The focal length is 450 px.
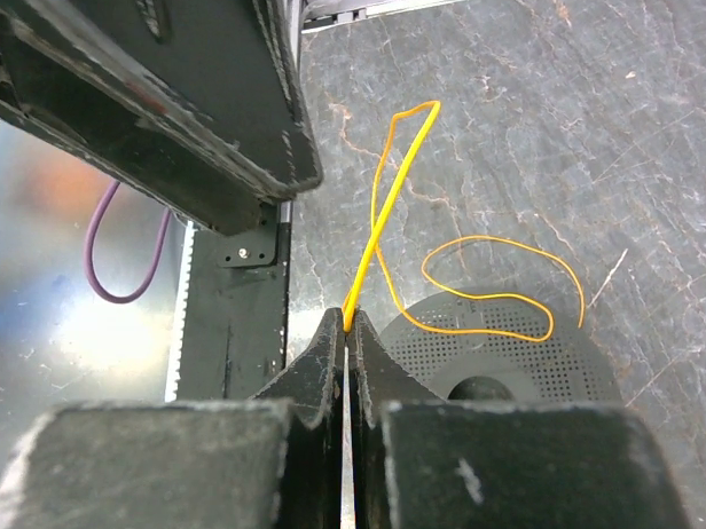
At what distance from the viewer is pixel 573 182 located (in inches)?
17.72

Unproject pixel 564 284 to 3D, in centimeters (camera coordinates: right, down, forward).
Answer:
(19.9, 1.9, 42.0)

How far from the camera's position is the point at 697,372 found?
37.3 centimetres

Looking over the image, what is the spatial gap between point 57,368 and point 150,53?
550 mm

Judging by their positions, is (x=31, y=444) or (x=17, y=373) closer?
(x=31, y=444)

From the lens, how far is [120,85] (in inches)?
2.83

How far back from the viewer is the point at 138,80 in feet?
0.233

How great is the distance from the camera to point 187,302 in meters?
0.494

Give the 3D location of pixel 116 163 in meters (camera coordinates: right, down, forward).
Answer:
(-0.053, -0.023, 0.099)

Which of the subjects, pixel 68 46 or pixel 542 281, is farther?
pixel 542 281

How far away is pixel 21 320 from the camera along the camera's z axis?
53.8cm

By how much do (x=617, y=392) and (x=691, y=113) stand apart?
311 millimetres

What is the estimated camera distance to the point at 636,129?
454 mm

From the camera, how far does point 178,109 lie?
75 millimetres

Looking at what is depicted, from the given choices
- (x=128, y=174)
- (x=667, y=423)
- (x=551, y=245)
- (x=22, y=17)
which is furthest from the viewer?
(x=551, y=245)

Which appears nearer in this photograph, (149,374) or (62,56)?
(62,56)

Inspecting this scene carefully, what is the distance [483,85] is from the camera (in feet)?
1.674

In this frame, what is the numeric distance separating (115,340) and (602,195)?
1.771 ft

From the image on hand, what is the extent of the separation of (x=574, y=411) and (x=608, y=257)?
0.446m

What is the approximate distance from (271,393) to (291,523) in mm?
41

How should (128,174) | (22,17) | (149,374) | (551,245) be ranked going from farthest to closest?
(149,374) > (551,245) > (128,174) > (22,17)

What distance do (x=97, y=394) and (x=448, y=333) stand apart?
38.5cm

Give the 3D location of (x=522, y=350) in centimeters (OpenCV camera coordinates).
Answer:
(13.1, 6.7, 34.6)
